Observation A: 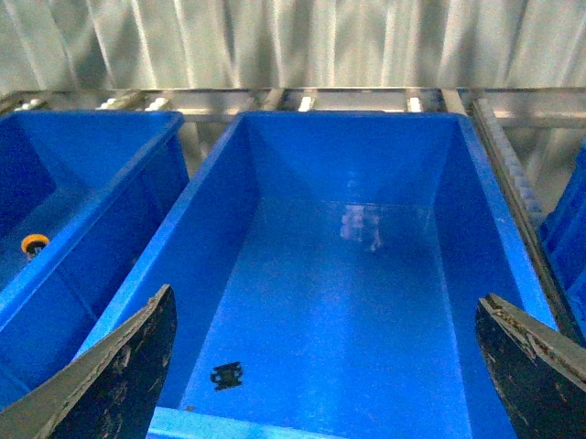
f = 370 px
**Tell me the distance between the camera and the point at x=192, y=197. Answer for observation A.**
17.4 inches.

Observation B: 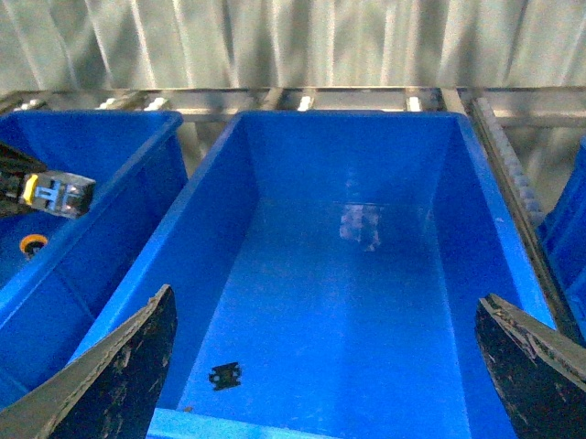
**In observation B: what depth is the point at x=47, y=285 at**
14.4 inches.

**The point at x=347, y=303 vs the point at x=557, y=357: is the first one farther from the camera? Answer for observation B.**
Yes.

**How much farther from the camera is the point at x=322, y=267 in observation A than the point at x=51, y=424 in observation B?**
20.1 inches.

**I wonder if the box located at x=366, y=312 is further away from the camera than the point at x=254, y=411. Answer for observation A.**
Yes.

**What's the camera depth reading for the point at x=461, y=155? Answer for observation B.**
20.7 inches.

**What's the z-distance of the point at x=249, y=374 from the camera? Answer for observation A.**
16.9 inches.

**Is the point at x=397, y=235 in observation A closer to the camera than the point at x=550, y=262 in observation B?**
No.

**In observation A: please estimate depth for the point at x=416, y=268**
21.9 inches.

